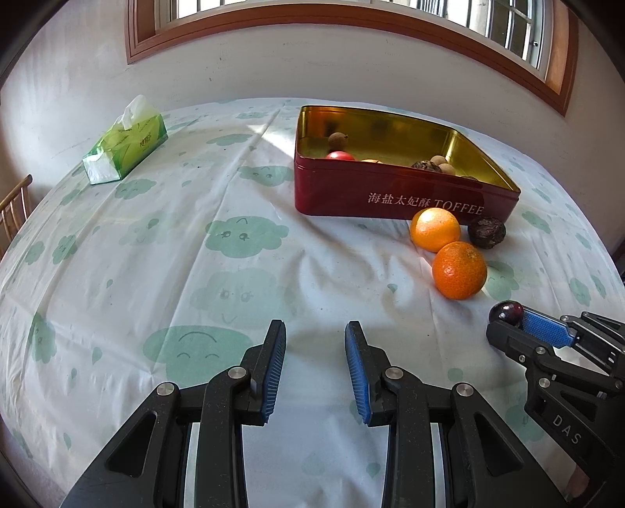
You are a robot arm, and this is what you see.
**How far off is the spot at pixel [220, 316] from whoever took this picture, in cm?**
Its depth is about 13.8 centimetres.

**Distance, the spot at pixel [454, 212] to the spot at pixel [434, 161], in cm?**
Estimated: 10.5 centimetres.

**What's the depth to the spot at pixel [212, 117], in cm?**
Approximately 39.4 centimetres.

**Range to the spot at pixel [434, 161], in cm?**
Roughly 25.8 centimetres.

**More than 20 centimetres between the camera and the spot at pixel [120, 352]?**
no

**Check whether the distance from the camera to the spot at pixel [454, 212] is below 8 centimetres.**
no

